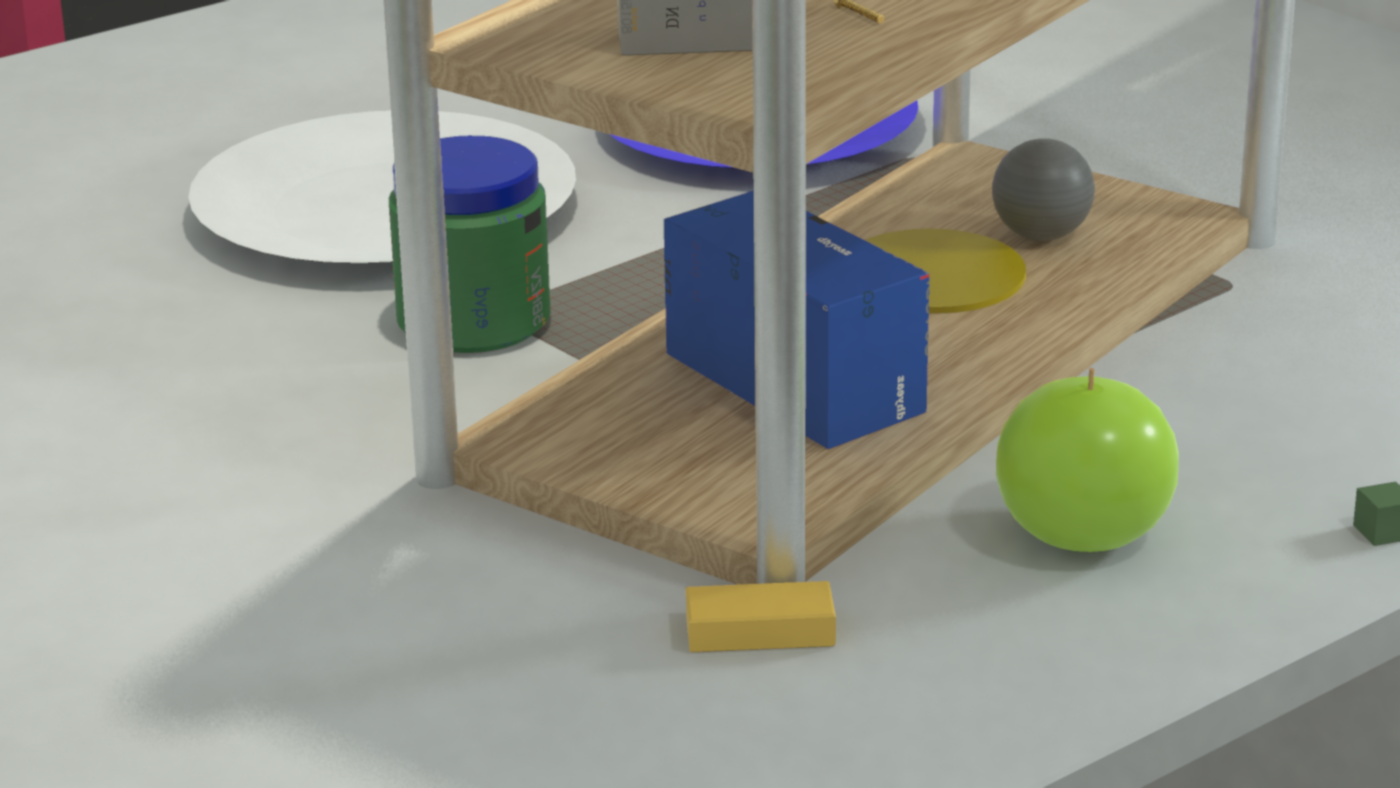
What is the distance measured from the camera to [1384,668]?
217.1 centimetres

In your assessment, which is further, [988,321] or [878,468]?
[988,321]

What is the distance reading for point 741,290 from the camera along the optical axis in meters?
1.456

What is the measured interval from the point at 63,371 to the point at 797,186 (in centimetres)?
50.0

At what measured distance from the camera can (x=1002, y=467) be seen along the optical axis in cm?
136.3

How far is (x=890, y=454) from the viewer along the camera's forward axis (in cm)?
143.0

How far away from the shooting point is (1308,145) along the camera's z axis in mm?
1811

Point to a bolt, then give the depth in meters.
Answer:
(859,10), 1.371 meters

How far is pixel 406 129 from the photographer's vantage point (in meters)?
1.357

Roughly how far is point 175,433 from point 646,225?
1.124 ft

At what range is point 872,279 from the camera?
1.425 meters

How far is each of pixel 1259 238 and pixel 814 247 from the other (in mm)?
337

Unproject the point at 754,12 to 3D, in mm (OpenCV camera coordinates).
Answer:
(22, -156, 1212)

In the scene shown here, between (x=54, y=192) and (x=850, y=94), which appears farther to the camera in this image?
(x=54, y=192)

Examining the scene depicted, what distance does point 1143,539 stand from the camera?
1389 mm

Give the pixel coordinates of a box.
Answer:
[842,318]

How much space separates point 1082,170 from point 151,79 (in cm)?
65.7

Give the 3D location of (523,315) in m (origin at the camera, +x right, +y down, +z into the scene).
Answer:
(-0.094, -0.042, 1.571)

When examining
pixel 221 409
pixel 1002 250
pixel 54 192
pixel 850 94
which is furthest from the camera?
pixel 54 192
